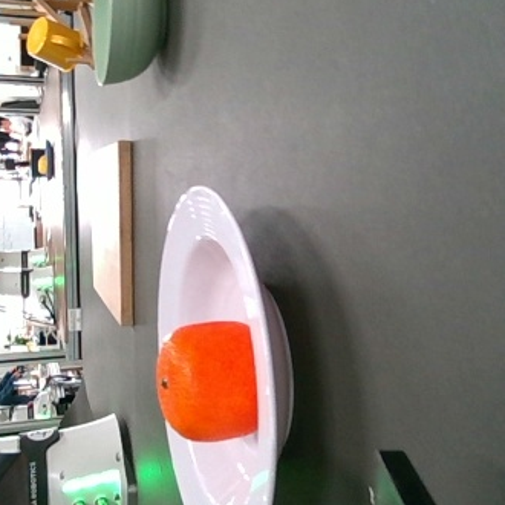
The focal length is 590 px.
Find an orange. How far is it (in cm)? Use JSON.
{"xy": [204, 371], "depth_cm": 30.2}
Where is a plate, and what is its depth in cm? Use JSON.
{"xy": [208, 279], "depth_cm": 39.0}
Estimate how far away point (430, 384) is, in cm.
20.4
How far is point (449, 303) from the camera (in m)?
0.20
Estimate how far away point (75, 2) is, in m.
1.06
